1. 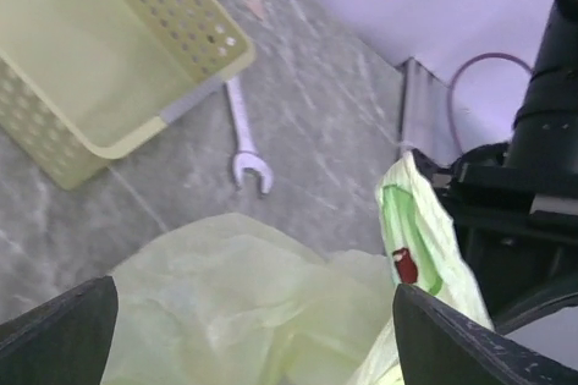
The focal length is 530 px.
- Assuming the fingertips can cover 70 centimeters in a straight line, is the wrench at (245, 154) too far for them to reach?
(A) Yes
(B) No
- (B)
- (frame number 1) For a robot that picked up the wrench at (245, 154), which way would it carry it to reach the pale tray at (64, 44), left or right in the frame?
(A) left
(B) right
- (A)
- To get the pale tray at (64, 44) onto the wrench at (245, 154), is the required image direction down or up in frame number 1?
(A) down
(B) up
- (A)
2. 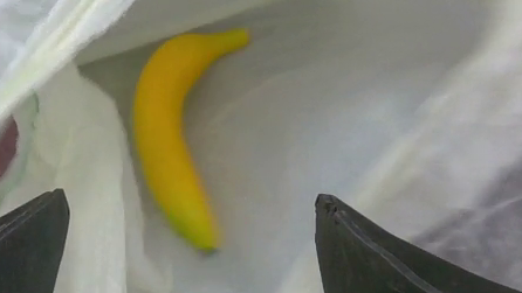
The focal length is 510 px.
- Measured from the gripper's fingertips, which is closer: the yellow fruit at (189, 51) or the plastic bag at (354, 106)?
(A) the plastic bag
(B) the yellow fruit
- (B)
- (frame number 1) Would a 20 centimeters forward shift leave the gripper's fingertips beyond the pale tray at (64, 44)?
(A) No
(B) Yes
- (A)
